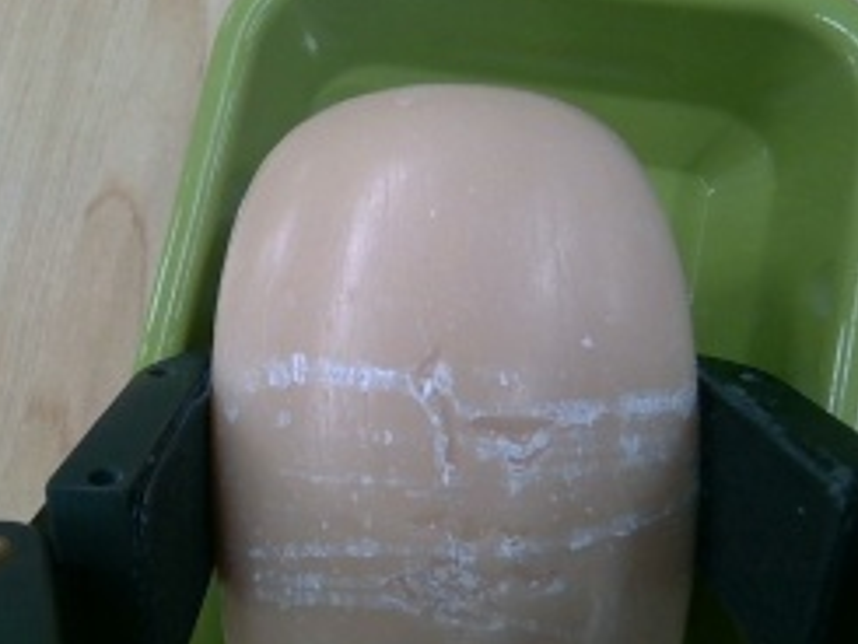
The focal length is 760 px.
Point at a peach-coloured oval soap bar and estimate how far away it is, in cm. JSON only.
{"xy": [457, 358], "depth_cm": 7.5}
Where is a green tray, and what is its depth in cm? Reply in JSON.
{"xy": [740, 71], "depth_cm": 10.8}
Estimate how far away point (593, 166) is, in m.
0.083
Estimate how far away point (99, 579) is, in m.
0.070
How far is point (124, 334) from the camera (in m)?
0.143
